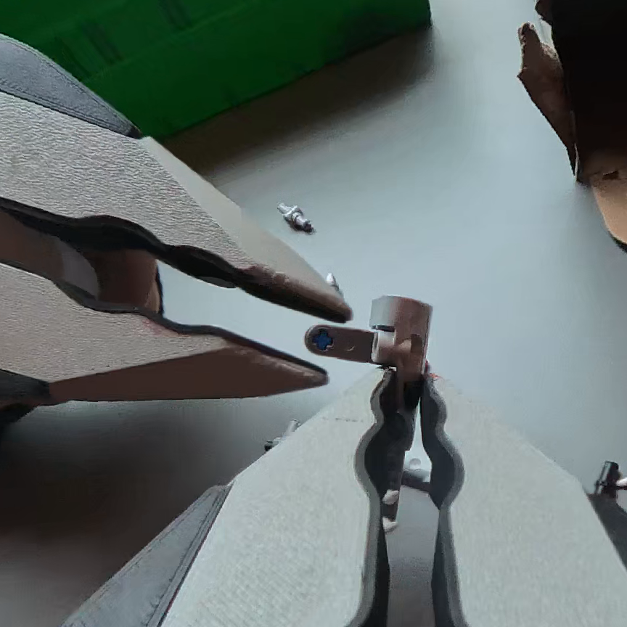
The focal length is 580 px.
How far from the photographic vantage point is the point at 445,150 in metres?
0.308

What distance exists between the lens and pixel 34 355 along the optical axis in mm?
151

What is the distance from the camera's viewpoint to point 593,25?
0.301 meters

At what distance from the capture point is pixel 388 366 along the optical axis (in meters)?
0.137

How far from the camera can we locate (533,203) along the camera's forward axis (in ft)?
0.843

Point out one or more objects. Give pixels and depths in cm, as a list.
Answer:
- small grey lego assembly [397, 334]: 13.6 cm
